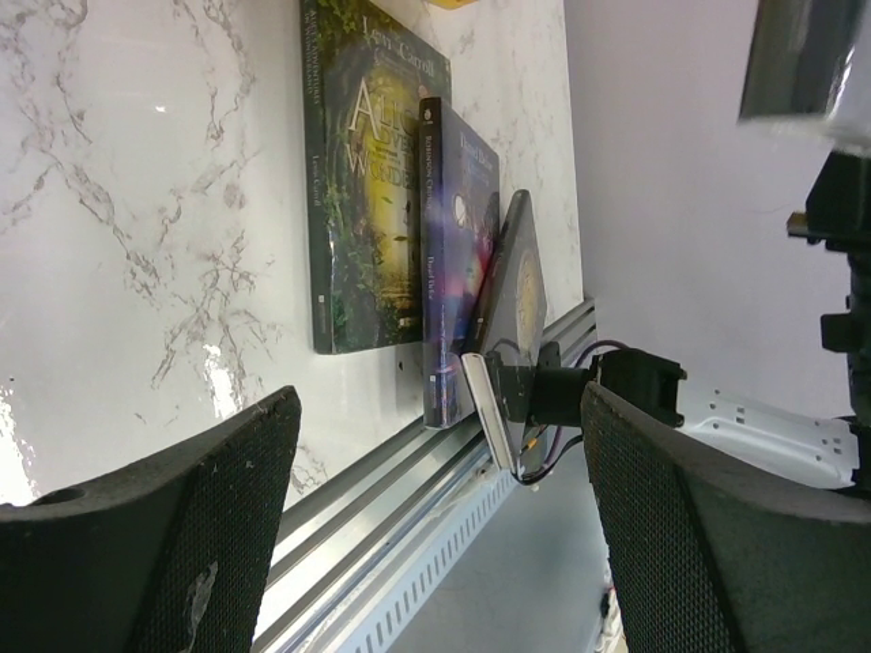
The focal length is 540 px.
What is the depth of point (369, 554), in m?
0.353
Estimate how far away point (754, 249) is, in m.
0.706
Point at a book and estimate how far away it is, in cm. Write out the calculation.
Pixel: (457, 163)
Edge pixels: (458, 117), (463, 416)
Size in pixels = √((463 - 458)² + (416 - 117)²) = 299 px
Physical size ≈ 21.1 cm
Depth = focal length · physical size / size in pixels = 540 · 21.1 / 299 = 38.1 cm
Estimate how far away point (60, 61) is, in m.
0.195
